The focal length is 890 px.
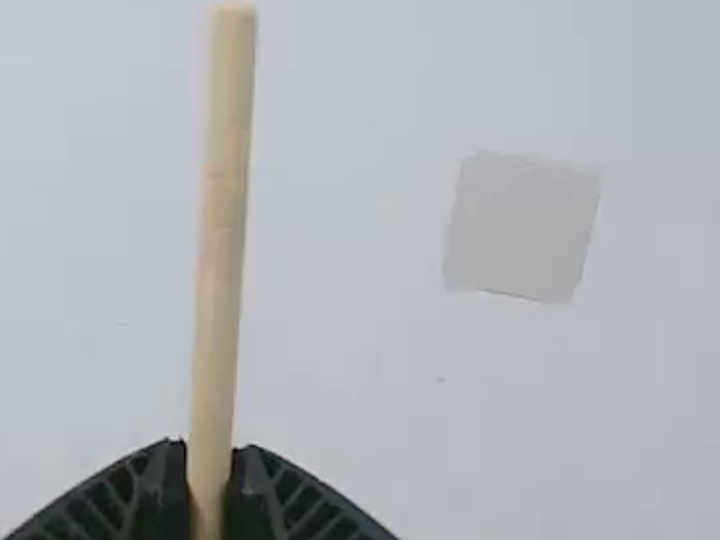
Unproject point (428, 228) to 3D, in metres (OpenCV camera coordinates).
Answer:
(0.029, -0.018, 0.390)

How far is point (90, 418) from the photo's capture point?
41.3cm

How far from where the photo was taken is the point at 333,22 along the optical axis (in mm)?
388

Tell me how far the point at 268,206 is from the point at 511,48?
0.402 ft

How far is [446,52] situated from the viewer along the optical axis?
0.385 metres

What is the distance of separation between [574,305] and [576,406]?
0.141 feet

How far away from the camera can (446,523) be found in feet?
1.306

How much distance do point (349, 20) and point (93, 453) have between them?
23.1 centimetres

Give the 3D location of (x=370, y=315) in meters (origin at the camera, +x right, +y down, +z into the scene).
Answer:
(0.005, 0.020, 0.395)

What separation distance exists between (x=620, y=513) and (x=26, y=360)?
10.90 inches

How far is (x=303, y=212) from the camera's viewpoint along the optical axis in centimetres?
39.5

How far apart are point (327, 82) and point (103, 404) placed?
0.182 m

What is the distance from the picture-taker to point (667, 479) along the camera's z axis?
388 millimetres

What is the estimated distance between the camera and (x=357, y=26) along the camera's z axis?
1.271ft

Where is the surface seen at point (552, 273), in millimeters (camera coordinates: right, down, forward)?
(81, 2, 387)

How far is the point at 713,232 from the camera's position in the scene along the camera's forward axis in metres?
0.380

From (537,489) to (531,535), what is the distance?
0.067 ft

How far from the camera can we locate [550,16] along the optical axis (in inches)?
14.97
